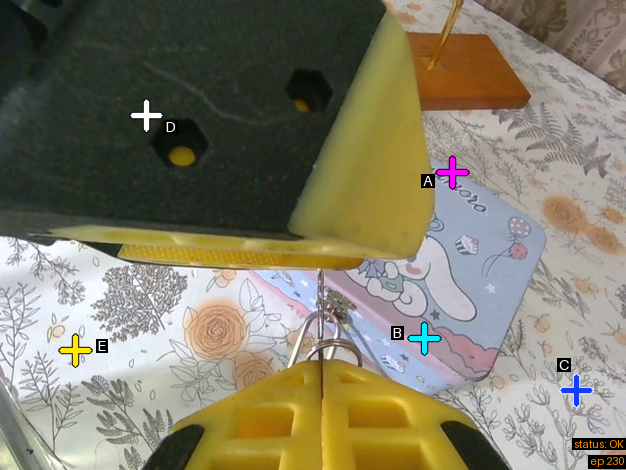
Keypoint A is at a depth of 26.7 centimeters.
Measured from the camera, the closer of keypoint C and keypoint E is keypoint E.
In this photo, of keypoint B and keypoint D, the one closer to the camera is keypoint D.
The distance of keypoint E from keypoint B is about 21.4 centimeters.
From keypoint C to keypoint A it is 18.5 centimeters.
